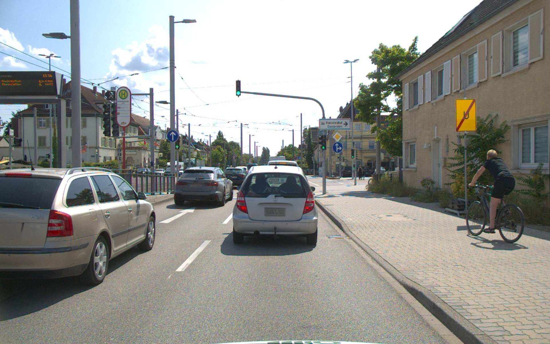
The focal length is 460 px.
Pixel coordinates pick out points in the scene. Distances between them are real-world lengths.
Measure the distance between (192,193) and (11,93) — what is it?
6856mm

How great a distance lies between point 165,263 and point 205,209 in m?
9.16

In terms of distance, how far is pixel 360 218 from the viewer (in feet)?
42.9

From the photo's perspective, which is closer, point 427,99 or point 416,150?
point 427,99

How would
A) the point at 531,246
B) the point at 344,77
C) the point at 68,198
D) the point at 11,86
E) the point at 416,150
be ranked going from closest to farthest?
the point at 68,198
the point at 531,246
the point at 11,86
the point at 416,150
the point at 344,77

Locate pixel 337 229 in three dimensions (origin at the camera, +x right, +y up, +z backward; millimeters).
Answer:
(1489, -1489, -11937)

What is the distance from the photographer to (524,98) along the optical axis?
13.7 metres

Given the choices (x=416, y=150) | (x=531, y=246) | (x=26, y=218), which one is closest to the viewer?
(x=26, y=218)

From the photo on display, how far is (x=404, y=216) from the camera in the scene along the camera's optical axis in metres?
13.3

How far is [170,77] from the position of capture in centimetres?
2396

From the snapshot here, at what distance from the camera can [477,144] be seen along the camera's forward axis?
15013mm

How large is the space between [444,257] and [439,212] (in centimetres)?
643

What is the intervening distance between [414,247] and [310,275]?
288 centimetres

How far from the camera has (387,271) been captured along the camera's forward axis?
7.17 m

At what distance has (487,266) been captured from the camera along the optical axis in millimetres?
6892

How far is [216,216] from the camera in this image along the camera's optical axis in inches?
581

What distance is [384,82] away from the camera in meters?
30.0

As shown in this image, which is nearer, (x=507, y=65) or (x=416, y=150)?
(x=507, y=65)

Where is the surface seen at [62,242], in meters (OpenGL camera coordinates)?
(-2.36, -0.76, -5.04)

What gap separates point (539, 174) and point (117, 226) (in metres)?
11.0

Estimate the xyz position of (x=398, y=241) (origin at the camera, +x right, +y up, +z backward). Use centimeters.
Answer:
(246, -142, -952)

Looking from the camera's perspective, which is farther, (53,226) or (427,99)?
(427,99)

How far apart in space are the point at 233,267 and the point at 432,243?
167 inches
